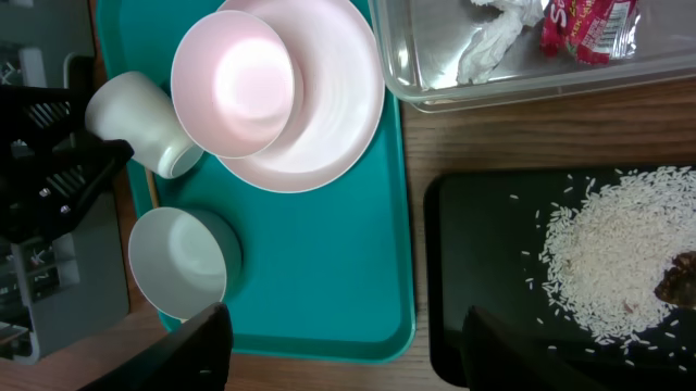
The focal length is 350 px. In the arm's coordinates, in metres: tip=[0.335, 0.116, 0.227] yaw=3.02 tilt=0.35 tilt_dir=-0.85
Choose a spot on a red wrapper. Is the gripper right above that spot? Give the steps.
Red wrapper: pixel (585, 23)
Going straight down, the gripper lands at: (415, 183)
Error right in the picture ≈ 0.108 m
Error up in the picture ≈ 0.118 m
Picture right, in the arm's axes = (cos(yaw), sin(yaw)) = (cos(3.02), sin(3.02)) = (-0.993, 0.121)
Picture up, in the arm's axes = (-sin(yaw), cos(yaw)) = (-0.121, -0.993)
Move = error right × picture right + error up × picture up = 0.108 × (-0.993, 0.121) + 0.118 × (-0.121, -0.993) = (-0.122, -0.104) m
Goal = tip + move = (0.335, 0.116) + (-0.122, -0.104) = (0.213, 0.012) m
Length of the move = √((-0.122)² + (-0.104)²) = 0.160 m
Lined up (within 0.02 m)? 0.160 ≥ 0.02, so no
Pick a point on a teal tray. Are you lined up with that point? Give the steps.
Teal tray: pixel (320, 303)
Going straight down, the gripper lands at: (415, 183)
Error right in the picture ≈ -0.093 m
Error up in the picture ≈ -0.131 m
Picture right, in the arm's axes = (cos(yaw), sin(yaw)) = (cos(3.02), sin(3.02)) = (-0.993, 0.121)
Picture up, in the arm's axes = (-sin(yaw), cos(yaw)) = (-0.121, -0.993)
Move = error right × picture right + error up × picture up = -0.093 × (-0.993, 0.121) + (-0.131) × (-0.121, -0.993) = (0.108, 0.119) m
Goal = tip + move = (0.335, 0.116) + (0.108, 0.119) = (0.443, 0.235) m
Length of the move = √(0.108² + 0.119²) = 0.161 m
Lined up (within 0.02 m)? 0.161 ≥ 0.02, so no
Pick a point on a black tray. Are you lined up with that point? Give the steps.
Black tray: pixel (482, 231)
Going straight down, the gripper lands at: (415, 183)
Error right in the picture ≈ 0.059 m
Error up in the picture ≈ -0.040 m
Picture right, in the arm's axes = (cos(yaw), sin(yaw)) = (cos(3.02), sin(3.02)) = (-0.993, 0.121)
Picture up, in the arm's axes = (-sin(yaw), cos(yaw)) = (-0.121, -0.993)
Move = error right × picture right + error up × picture up = 0.059 × (-0.993, 0.121) + (-0.040) × (-0.121, -0.993) = (-0.054, 0.047) m
Goal = tip + move = (0.335, 0.116) + (-0.054, 0.047) = (0.281, 0.163) m
Length of the move = √((-0.054)² + 0.047²) = 0.072 m
Lined up (within 0.02 m)? 0.072 ≥ 0.02, so no
